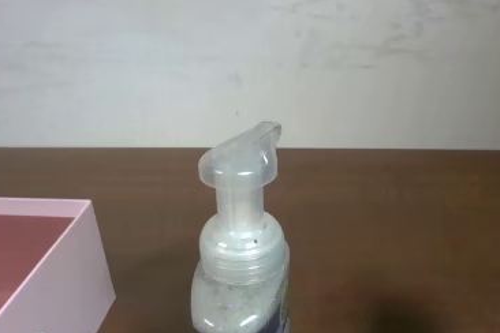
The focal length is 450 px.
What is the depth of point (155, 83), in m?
0.59
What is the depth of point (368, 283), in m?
0.37
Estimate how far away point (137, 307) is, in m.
0.35
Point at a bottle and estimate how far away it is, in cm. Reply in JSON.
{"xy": [241, 273], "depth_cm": 19.9}
